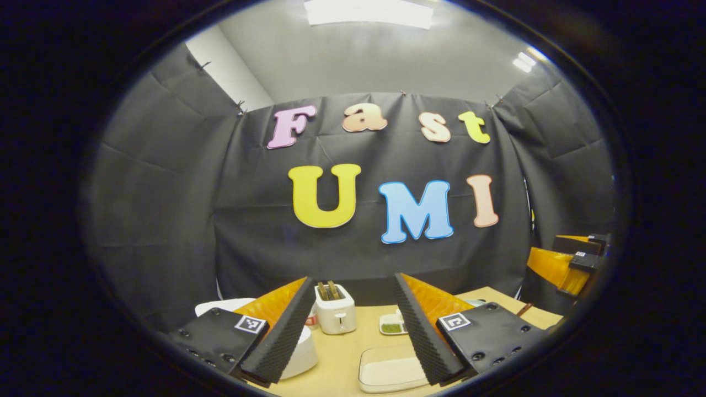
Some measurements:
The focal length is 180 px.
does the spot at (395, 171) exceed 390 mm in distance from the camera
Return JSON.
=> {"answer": true}
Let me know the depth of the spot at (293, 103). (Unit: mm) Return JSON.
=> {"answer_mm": 1032}
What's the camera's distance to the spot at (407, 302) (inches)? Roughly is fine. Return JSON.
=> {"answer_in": 4}
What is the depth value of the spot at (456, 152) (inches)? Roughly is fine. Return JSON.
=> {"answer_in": 33}
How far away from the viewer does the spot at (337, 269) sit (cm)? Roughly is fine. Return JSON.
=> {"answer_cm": 74}
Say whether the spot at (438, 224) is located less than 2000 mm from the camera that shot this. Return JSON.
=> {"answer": true}
